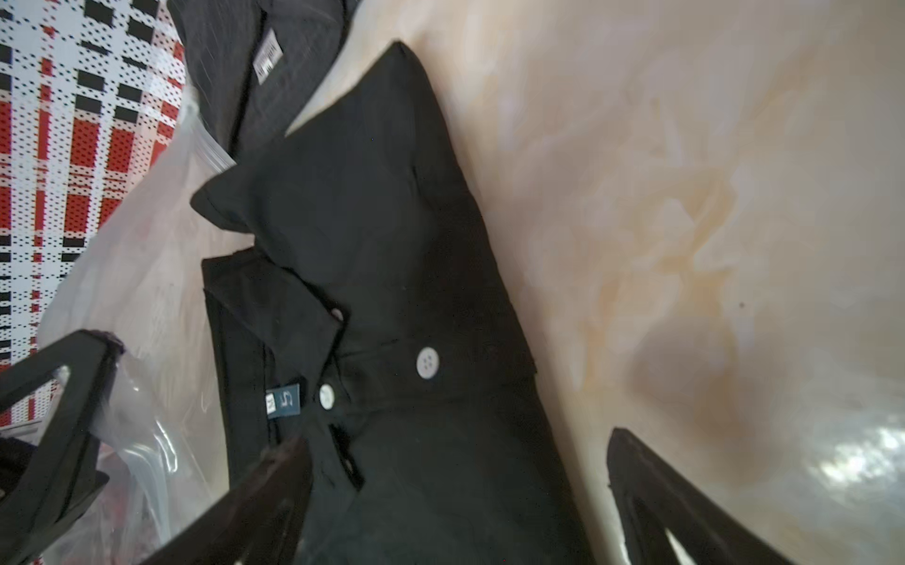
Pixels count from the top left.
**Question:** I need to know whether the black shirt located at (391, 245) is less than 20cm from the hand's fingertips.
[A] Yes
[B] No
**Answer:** [A]

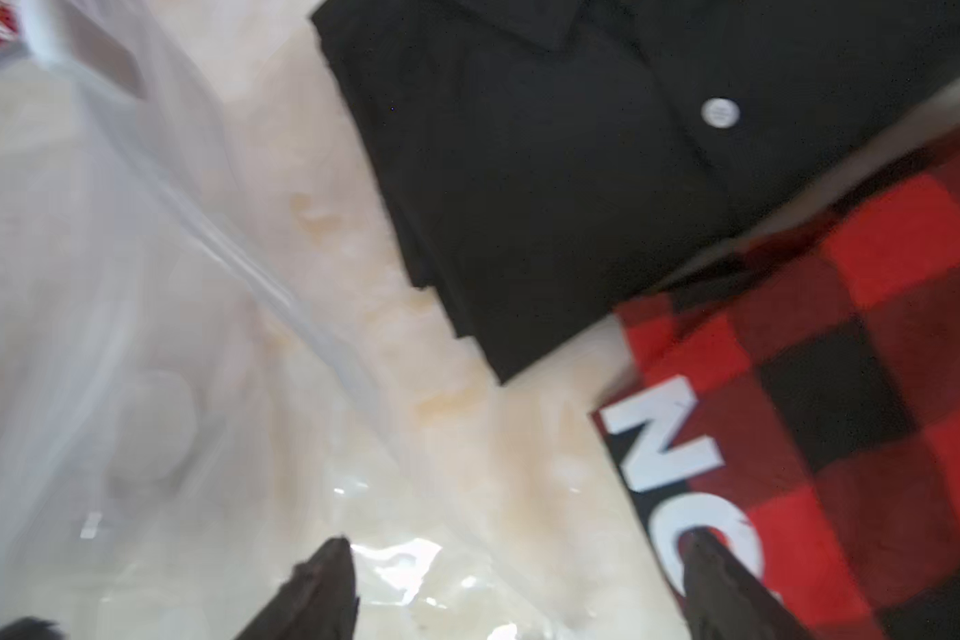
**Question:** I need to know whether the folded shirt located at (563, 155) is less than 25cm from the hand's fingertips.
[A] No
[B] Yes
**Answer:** [B]

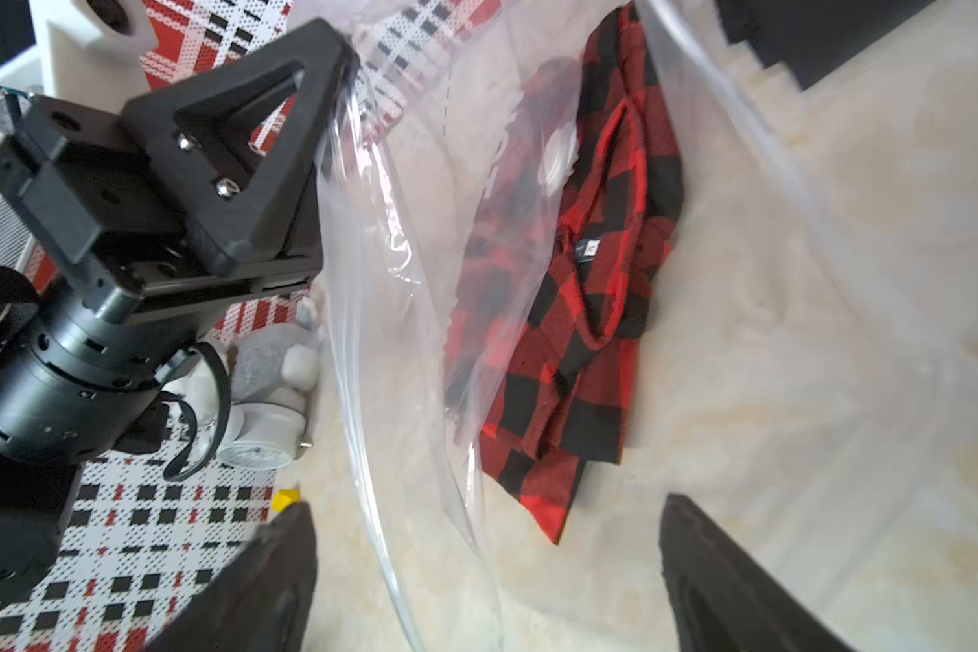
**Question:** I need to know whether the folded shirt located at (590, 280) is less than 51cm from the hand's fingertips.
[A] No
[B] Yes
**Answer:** [B]

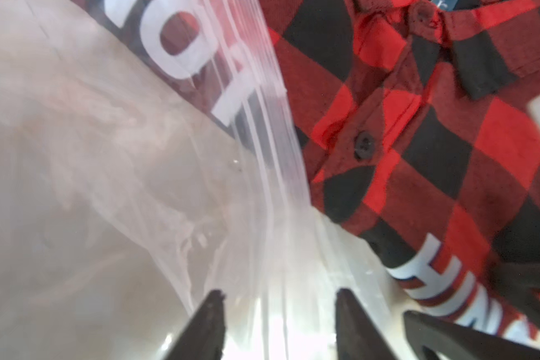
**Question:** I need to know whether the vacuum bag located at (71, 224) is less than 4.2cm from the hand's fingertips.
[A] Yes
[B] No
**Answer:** [B]

